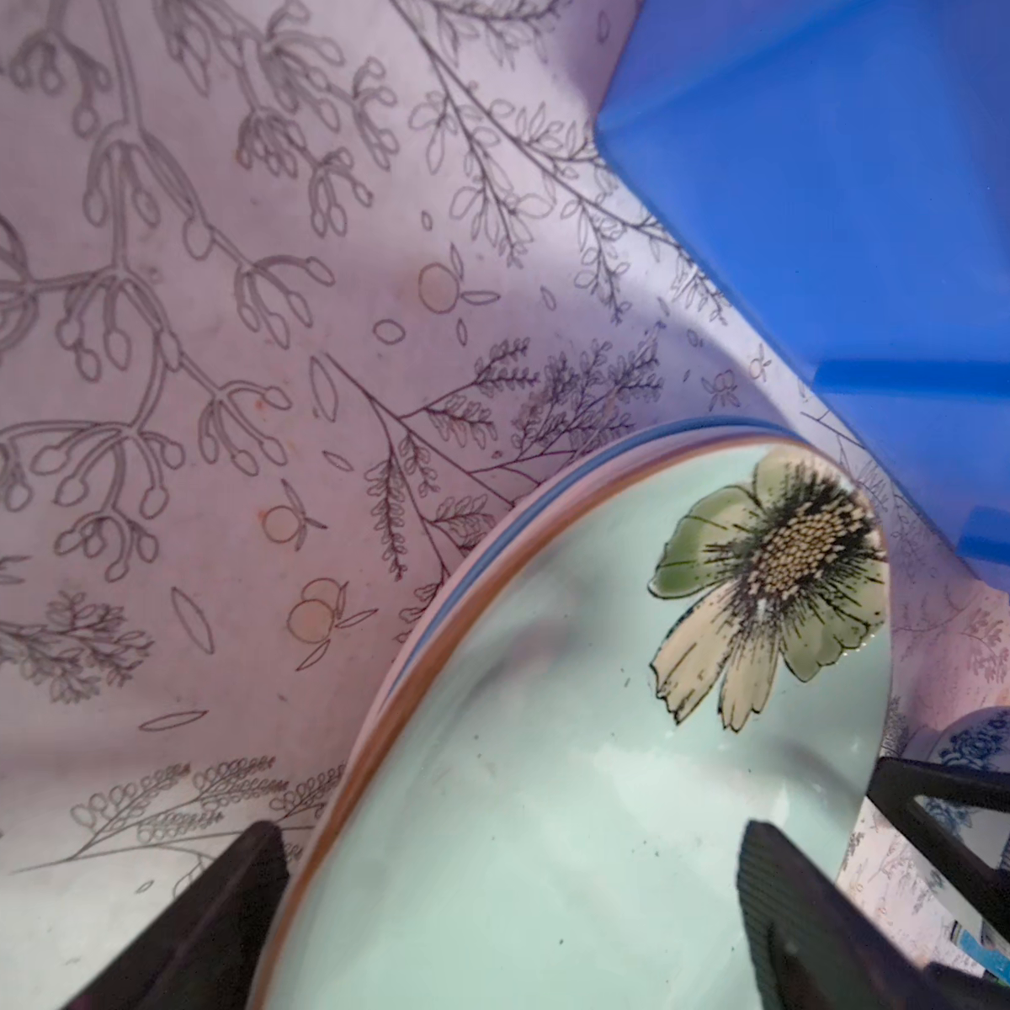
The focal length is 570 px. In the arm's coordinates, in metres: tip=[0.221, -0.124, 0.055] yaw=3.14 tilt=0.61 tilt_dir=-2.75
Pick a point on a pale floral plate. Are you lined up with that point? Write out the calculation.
Pale floral plate: at (576, 752)
Going straight down, the gripper lands at: (397, 714)
Offset right in the image ≈ 0.035 m
Offset up in the image ≈ -0.010 m
Image right, in the arm's axes = (cos(yaw), sin(yaw)) = (cos(3.14), sin(3.14)) = (-1.000, 0.002)
Image up, in the arm's axes = (-sin(yaw), cos(yaw)) = (-0.002, -1.000)
Move = offset right × image right + offset up × image up = 0.035 × (-1.000, 0.002) + (-0.010) × (-0.002, -1.000) = (-0.035, 0.010) m
New position = tip + move = (0.221, -0.124) + (-0.035, 0.010) = (0.186, -0.114) m
Distance to move = √((-0.035)² + 0.010²) = 0.036 m
Lined up (within 0.02 m)? 0.036 ≥ 0.02, so no
